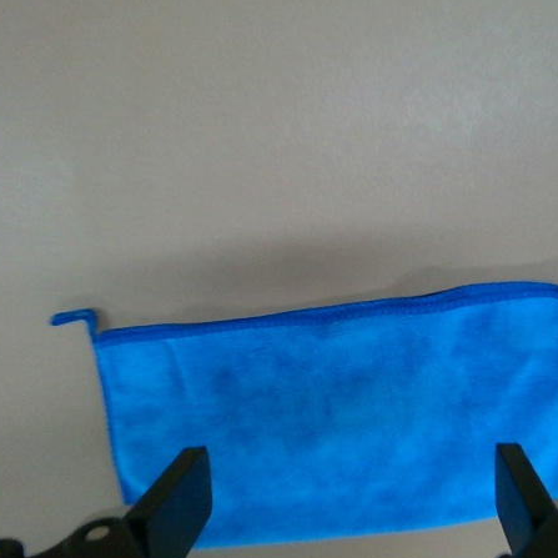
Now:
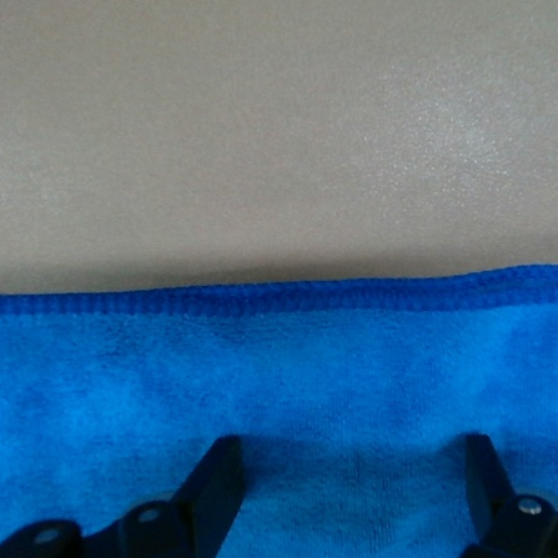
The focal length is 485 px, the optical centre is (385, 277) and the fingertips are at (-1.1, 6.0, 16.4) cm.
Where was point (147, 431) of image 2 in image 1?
[281, 386]
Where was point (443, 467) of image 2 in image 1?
[435, 391]
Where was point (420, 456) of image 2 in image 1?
[422, 387]
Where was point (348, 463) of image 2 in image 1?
[386, 393]
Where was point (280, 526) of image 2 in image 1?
[353, 429]
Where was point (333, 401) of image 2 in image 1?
[375, 362]
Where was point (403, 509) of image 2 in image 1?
[417, 415]
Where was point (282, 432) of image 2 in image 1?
[350, 381]
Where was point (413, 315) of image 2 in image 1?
[413, 316]
